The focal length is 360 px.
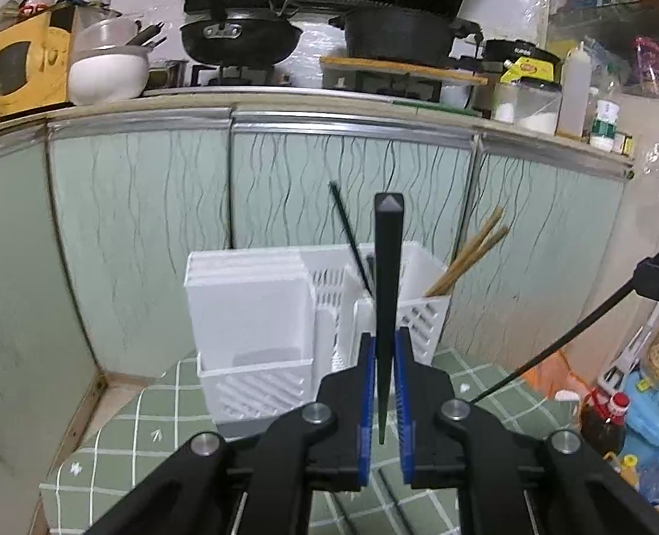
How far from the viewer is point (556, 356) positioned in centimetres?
73.6

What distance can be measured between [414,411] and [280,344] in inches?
9.60

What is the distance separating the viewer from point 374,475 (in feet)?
1.033

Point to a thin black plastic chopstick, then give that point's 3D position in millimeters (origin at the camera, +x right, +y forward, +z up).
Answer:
[386,292], at (15, 95, -7)

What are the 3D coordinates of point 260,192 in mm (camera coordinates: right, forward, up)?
(-129, 637, 136)

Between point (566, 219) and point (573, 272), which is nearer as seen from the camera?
point (566, 219)

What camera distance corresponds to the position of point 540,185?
2.030 feet

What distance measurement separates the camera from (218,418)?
314mm

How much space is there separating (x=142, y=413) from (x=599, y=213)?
0.951 metres

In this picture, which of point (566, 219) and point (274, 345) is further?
point (566, 219)

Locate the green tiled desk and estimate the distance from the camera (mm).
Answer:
[151,453], 307 mm

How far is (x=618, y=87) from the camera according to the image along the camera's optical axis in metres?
0.566

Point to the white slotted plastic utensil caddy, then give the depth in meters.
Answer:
[289, 332], 0.310 meters

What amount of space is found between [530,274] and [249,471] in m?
0.801

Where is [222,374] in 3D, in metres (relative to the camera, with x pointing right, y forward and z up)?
(-0.094, 0.289, -0.092)

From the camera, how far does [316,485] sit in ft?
0.220

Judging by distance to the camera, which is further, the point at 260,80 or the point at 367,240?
the point at 260,80

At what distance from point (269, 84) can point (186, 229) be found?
448mm

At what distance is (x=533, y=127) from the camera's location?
61.4 cm

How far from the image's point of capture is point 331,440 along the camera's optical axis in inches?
2.97
